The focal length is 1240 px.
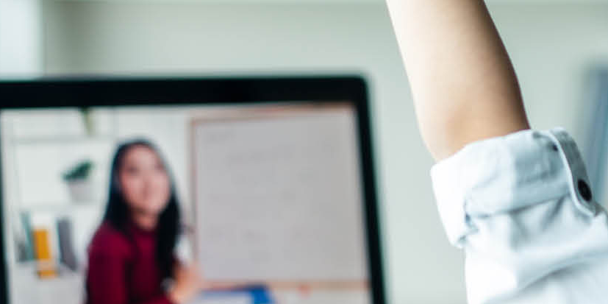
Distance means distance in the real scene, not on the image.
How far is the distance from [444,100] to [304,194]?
0.59 meters

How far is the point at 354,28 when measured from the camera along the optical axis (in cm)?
216

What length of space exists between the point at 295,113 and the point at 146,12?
97 centimetres

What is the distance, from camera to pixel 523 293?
599 mm

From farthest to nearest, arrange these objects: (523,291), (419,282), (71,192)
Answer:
1. (419,282)
2. (71,192)
3. (523,291)

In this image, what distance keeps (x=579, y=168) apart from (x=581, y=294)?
0.07m

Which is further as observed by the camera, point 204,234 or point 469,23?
point 204,234

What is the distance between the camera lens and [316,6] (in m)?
2.16

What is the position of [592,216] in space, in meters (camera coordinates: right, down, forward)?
(0.14, 0.03, 0.61)

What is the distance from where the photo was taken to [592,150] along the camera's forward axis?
6.67 ft

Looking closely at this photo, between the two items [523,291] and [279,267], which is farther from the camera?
[279,267]

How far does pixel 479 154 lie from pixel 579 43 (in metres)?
1.65

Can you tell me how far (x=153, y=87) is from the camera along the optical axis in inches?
46.6

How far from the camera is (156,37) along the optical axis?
2142 mm

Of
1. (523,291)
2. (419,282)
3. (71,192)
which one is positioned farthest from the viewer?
(419,282)

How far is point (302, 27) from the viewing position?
7.08ft

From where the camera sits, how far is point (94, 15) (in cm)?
213

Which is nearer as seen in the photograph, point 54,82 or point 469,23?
point 469,23

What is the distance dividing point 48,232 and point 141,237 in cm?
8

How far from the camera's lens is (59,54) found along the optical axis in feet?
6.95

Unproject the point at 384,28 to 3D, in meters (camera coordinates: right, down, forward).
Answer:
(0.14, -0.21, 2.16)

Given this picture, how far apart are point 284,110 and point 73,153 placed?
206 mm

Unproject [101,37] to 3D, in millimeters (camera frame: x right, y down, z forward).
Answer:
(-338, -191, 2133)
